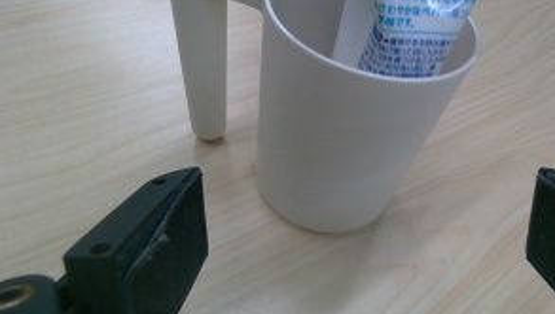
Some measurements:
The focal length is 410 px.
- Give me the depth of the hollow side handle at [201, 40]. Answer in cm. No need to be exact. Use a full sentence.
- The depth of the hollow side handle at [201, 40] is 17 cm.
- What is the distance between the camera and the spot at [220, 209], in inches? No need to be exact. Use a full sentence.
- The estimated depth of the spot at [220, 209] from the camera is 8 in.
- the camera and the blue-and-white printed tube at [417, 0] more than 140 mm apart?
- No
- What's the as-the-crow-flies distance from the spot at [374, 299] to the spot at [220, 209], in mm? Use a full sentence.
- The spot at [220, 209] lies at a distance from the spot at [374, 299] of about 81 mm.
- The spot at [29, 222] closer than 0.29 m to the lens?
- Yes
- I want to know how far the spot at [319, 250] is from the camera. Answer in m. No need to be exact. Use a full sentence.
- The spot at [319, 250] lies at roughly 0.19 m from the camera.
